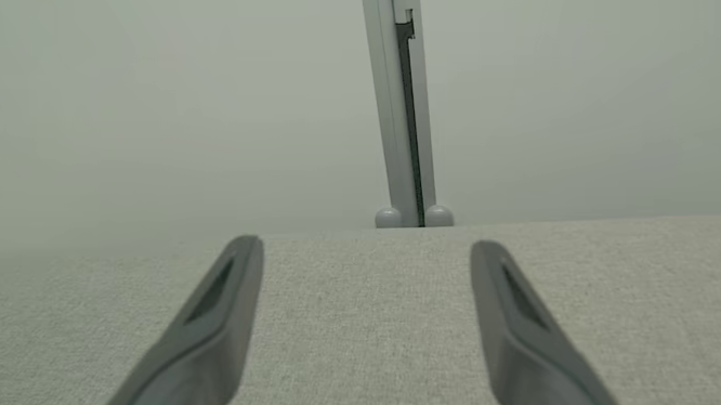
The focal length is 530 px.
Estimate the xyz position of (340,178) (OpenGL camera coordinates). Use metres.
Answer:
(-0.027, 0.034, -0.727)

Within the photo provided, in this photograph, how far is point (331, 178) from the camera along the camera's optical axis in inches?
28.71

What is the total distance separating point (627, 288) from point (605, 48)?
1.218ft

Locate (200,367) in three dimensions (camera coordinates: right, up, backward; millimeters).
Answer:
(-23, -24, -76)

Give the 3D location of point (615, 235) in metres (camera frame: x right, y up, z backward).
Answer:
(0.186, -0.024, -0.380)

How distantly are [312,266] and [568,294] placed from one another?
179mm

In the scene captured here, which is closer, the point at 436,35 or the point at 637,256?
the point at 637,256

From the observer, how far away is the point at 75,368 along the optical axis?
1.037 feet

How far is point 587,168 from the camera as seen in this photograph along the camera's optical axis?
65.3 centimetres

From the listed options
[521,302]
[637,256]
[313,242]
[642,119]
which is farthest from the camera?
[642,119]

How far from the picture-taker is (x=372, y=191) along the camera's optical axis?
2.384 ft

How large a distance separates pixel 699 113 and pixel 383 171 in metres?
0.381

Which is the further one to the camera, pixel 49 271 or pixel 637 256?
pixel 49 271

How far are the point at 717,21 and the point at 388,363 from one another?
0.533m

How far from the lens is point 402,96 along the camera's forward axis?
669mm

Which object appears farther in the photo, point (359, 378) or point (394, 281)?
point (394, 281)

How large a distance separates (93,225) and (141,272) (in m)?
0.491

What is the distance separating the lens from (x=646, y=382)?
0.245 metres

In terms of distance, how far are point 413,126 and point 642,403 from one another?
0.498m

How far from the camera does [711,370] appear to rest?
0.247 meters

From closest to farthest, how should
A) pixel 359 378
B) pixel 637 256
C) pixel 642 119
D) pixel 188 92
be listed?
pixel 359 378 < pixel 637 256 < pixel 642 119 < pixel 188 92

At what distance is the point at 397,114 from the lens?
2.221 feet

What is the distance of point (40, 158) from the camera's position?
0.815 metres
